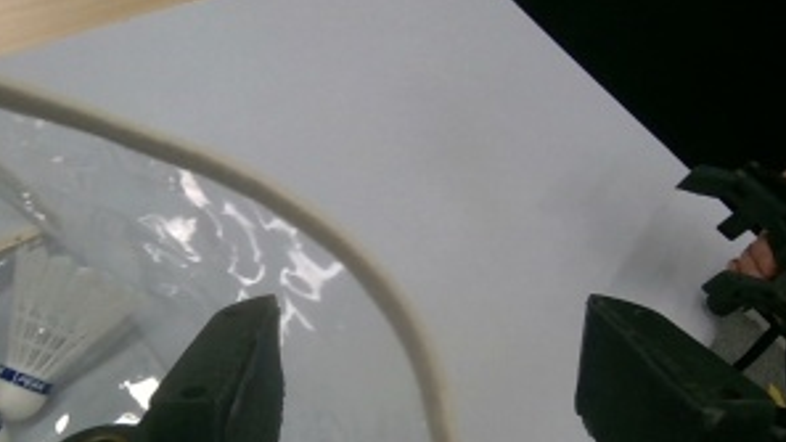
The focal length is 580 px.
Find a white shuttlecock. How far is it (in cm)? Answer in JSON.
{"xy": [75, 305], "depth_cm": 27.5}
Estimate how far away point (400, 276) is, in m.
0.411
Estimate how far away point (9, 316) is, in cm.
29.9
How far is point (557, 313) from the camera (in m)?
0.454
